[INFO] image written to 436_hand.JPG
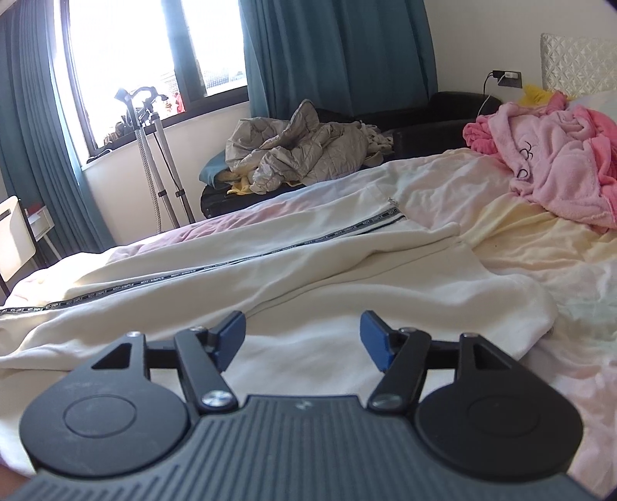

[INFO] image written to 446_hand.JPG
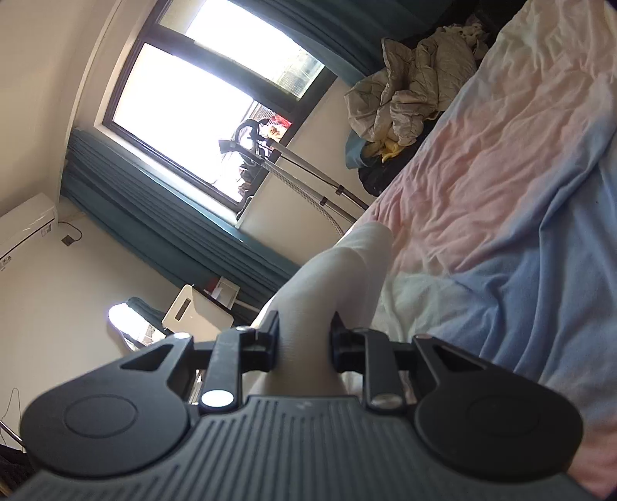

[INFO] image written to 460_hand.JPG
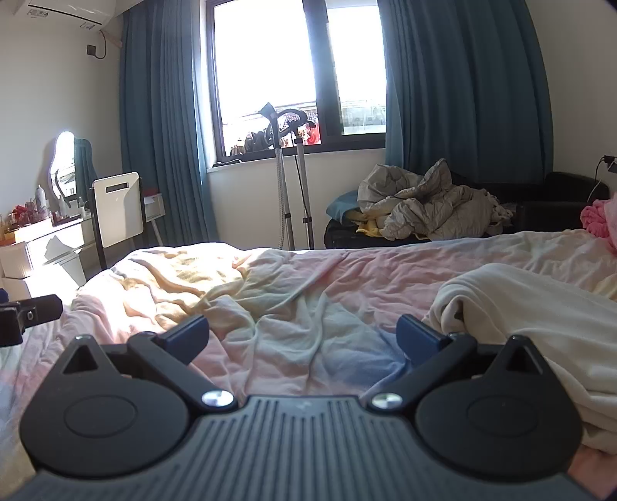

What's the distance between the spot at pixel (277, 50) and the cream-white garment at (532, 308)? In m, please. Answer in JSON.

{"estimate_m": 2.07}

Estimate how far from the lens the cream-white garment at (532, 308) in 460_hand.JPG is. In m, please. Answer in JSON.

{"estimate_m": 0.26}

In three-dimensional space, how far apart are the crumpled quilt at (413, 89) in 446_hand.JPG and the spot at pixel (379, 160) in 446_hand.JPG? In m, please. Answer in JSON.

{"estimate_m": 0.38}

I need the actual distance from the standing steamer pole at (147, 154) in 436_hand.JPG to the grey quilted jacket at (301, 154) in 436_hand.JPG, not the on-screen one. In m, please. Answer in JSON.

{"estimate_m": 0.77}

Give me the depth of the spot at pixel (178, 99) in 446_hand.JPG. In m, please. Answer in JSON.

{"estimate_m": 1.68}

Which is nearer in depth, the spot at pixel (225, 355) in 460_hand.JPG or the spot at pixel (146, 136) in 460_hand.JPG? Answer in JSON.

{"estimate": "spot at pixel (225, 355) in 460_hand.JPG"}

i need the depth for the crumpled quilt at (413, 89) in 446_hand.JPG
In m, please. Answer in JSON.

{"estimate_m": 0.93}

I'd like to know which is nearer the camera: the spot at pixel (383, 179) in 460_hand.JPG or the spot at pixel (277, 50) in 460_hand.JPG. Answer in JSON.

{"estimate": "spot at pixel (383, 179) in 460_hand.JPG"}

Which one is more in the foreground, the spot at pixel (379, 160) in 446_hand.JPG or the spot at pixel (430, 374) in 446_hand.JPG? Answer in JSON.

{"estimate": "spot at pixel (430, 374) in 446_hand.JPG"}

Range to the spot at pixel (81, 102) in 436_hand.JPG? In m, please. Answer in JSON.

{"estimate_m": 1.31}

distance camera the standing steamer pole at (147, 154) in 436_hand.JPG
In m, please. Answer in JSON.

{"estimate_m": 1.22}

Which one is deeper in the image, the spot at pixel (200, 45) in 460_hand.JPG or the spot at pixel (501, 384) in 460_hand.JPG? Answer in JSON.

{"estimate": "spot at pixel (200, 45) in 460_hand.JPG"}

